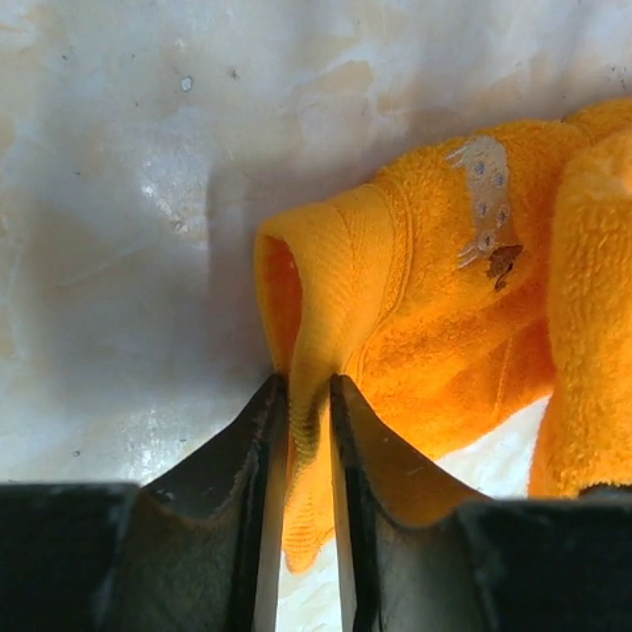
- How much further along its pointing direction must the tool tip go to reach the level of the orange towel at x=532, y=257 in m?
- 0.036 meters
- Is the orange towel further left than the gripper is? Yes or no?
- no
